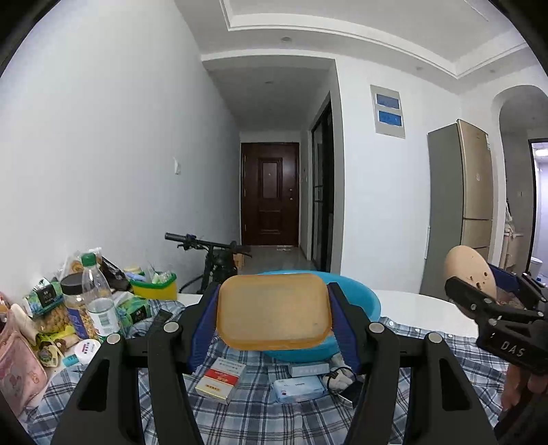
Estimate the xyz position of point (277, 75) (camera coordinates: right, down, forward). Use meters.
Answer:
(0.049, -1.730, 1.867)

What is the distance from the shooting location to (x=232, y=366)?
1.019 ft

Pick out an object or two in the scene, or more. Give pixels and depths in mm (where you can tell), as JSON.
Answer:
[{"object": "green cap", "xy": [88, 260]}, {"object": "pale blue tissue pack", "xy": [298, 390], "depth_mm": 256}, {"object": "red-and-white small carton", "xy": [221, 377], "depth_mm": 282}, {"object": "wide blue plastic basin", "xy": [365, 301], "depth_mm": 437}]

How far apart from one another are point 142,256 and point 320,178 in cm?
246.8

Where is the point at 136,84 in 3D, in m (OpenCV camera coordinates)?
(-0.674, -0.725, 0.680)

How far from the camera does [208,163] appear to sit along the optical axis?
2084 millimetres

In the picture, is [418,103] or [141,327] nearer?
[141,327]

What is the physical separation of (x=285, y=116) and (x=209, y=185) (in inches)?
79.91

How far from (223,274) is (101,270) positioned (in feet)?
3.318

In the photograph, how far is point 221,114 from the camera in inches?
95.87

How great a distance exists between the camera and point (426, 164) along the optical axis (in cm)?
154.8

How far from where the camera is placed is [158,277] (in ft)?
1.701

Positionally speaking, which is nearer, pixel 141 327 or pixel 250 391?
pixel 250 391

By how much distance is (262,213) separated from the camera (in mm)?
4353

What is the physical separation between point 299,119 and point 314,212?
1.703m

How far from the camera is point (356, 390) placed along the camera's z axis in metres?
0.231

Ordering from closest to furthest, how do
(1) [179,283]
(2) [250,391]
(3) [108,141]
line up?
1. (2) [250,391]
2. (3) [108,141]
3. (1) [179,283]

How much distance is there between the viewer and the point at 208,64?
150.0 cm
